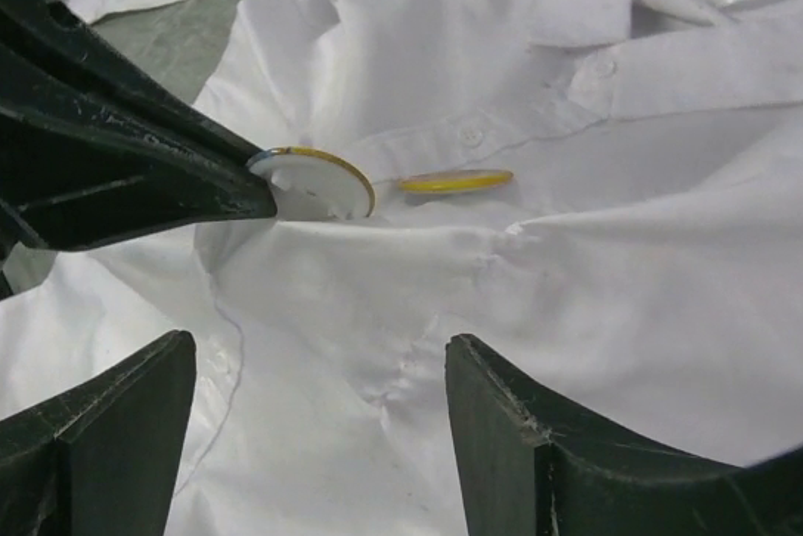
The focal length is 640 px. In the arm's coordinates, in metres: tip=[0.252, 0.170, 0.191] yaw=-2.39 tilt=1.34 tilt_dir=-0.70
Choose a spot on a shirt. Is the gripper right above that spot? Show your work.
Shirt: pixel (704, 266)
Where the gripper would land: (523, 454)
Gap right in the image ~ 0.089 m
Gap up in the image ~ 0.066 m
Image right, in the arm's axes = (cos(yaw), sin(yaw)) = (cos(-2.39), sin(-2.39)) = (-0.731, -0.683)
Image up, in the arm's axes = (-sin(yaw), cos(yaw)) = (0.683, -0.731)
Move = gap right * image right + gap up * image up = 0.089 * (-0.731, -0.683) + 0.066 * (0.683, -0.731) = (-0.020, -0.109) m
Target = tip + move = (0.252, 0.170) + (-0.020, -0.109) = (0.232, 0.061) m
Length of the move = sqrt((-0.020)**2 + (-0.109)**2) = 0.111 m
Lined up (within 0.02 m)? 0.111 >= 0.02, so no
